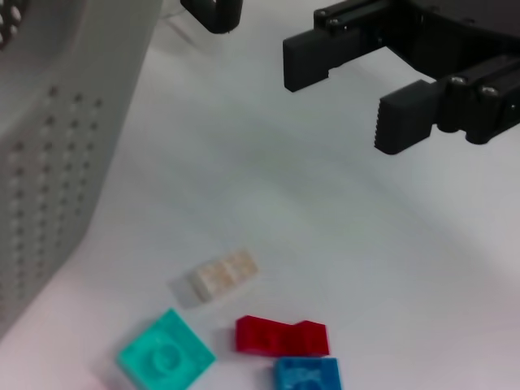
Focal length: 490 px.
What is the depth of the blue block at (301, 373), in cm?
25.2
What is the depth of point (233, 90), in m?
0.336
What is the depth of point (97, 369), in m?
0.216
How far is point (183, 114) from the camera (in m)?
0.308
